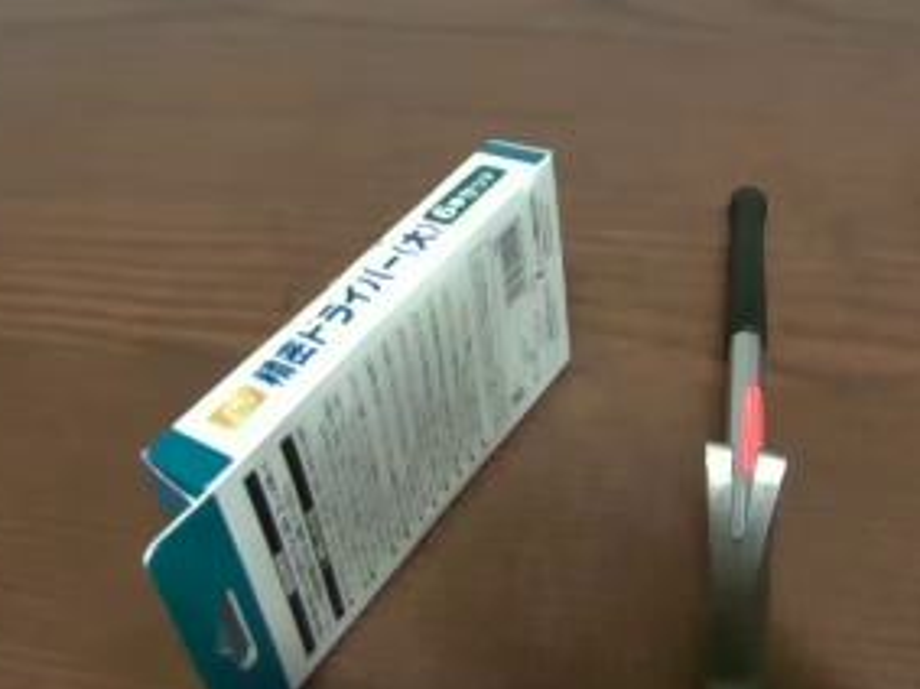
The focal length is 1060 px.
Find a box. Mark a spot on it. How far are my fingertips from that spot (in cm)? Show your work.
Where the fingertips would meet: pixel (417, 592), depth ≈ 9.5 cm
Box: pixel (313, 463), depth ≈ 23.0 cm
Forward = object depth − fingertip depth = 23.0 − 9.5 = 13.5 cm
Right of the fingertips ≈ -2.4 cm
Down from the fingertips ≈ 1.9 cm
Distance = √(forward² + right² + down²) = √(13.5² + (-2.4)² + 1.9²) = 13.8 cm
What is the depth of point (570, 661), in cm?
25.3
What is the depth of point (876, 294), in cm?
34.3
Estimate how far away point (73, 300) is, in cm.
37.7
